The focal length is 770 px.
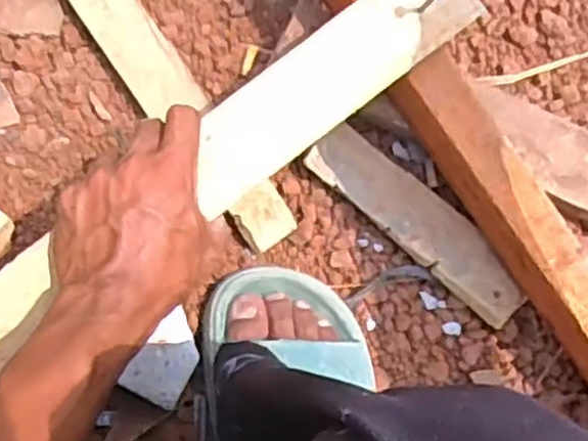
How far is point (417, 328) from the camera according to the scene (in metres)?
0.62

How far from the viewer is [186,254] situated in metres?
0.44

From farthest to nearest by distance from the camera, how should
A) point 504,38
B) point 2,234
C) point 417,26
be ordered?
point 504,38 > point 2,234 > point 417,26

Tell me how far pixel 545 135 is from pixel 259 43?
9.09 inches

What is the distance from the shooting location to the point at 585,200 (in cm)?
60.9

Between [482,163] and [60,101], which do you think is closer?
[482,163]

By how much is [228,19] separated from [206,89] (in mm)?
61

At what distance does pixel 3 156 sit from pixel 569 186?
43.6 centimetres

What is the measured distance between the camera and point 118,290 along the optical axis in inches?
16.08

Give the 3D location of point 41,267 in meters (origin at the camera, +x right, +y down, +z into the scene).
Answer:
(-0.157, 0.029, 0.463)

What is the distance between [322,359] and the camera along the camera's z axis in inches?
21.89

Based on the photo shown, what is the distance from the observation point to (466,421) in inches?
6.53

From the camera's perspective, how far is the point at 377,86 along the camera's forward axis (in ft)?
1.66

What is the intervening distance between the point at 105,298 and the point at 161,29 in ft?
0.94

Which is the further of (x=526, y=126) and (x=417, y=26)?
(x=526, y=126)

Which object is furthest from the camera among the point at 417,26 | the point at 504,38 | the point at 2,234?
the point at 504,38

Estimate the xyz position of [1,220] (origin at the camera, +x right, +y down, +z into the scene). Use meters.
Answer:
(-0.221, 0.000, 0.563)

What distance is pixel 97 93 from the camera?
1.976 feet

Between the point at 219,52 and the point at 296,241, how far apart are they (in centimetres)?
16.4

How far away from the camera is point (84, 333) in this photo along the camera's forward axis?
38.2 cm

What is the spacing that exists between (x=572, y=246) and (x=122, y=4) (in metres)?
0.37

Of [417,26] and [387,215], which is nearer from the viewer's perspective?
[417,26]

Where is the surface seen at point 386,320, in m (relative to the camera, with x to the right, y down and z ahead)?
(0.071, 0.080, 0.625)
